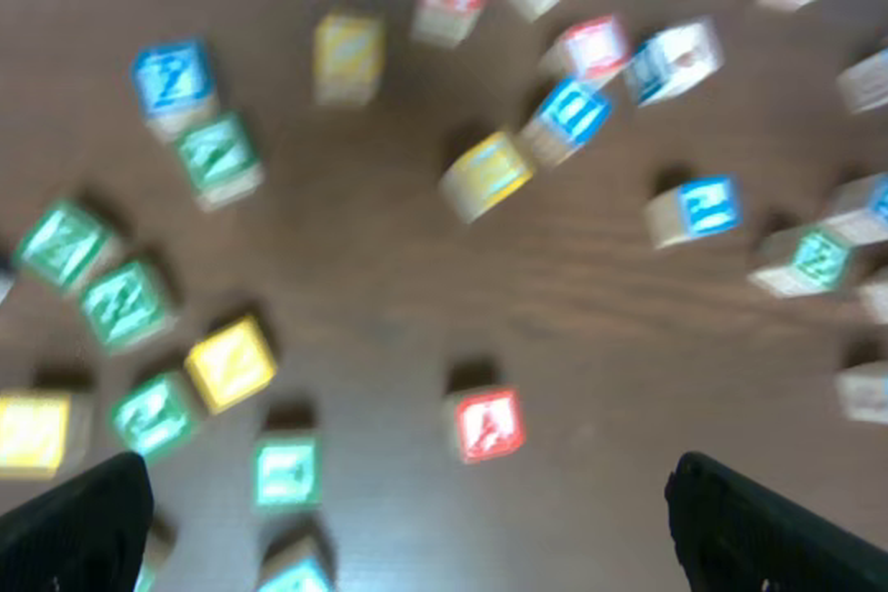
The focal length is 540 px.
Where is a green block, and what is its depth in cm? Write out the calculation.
Location: (63, 245)
Edge pixels: (40, 276), (90, 214)
Apparent span = √((90 - 40)² + (276 - 214)²) = 80 px
Actual span ≈ 3.5 cm
Distance = focal length · actual span / apparent span = 540 · 3.5 / 80 = 23.6 cm
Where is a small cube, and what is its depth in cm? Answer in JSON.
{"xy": [37, 438], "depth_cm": 23.2}
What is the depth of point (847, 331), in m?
0.337
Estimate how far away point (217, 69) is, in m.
0.287
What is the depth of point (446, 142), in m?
0.305
